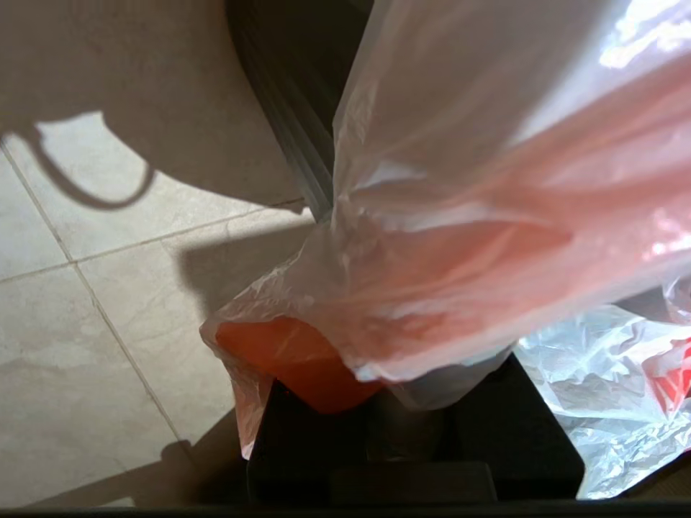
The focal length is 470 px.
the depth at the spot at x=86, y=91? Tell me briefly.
The spot at x=86, y=91 lies at roughly 28.0cm from the camera.

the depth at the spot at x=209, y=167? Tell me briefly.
The spot at x=209, y=167 lies at roughly 34.0cm from the camera.

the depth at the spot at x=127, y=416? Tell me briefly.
The spot at x=127, y=416 lies at roughly 44.2cm from the camera.

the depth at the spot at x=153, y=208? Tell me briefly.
The spot at x=153, y=208 lies at roughly 33.9cm from the camera.

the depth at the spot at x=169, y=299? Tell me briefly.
The spot at x=169, y=299 lies at roughly 38.8cm from the camera.

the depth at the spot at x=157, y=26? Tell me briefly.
The spot at x=157, y=26 lies at roughly 27.8cm from the camera.

